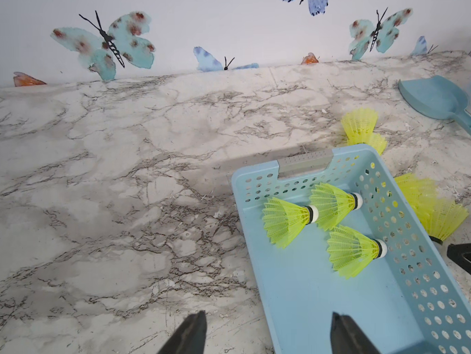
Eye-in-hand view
Relative to the gripper, is the light blue storage box at <405, 302> on the right or the left in this photo?
A) right
B) left
Answer:
A
What should the robot do to move the neon yellow shuttlecock at <354, 250> to where the light blue storage box at <405, 302> is? Give the distances along the camera's left/right, up/down and forward/back.
A) 7.0cm to the left / 6.7cm up / 0.2cm forward
B) 7.0cm to the right / 6.7cm down / 0.2cm forward
C) 7.0cm to the right / 6.7cm up / 0.2cm forward
D) 7.0cm to the left / 6.7cm down / 0.2cm forward
Answer:
B
